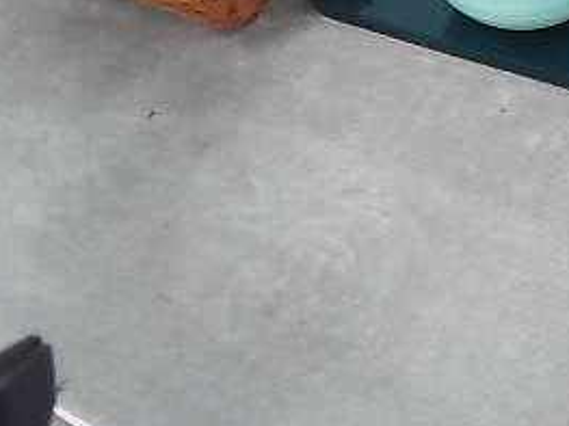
What's the depth of pixel (213, 55) in this frame? Write numbers in words.
=> five hundred sixty-seven millimetres
How far away does pixel (282, 342) sit from the point where this was shot? Write numbers in words.
=> four hundred fifty-four millimetres
How far would I have to move to get from pixel (48, 295) to pixel (55, 249) in a straight line? Write numbers in words.
=> twenty-six millimetres
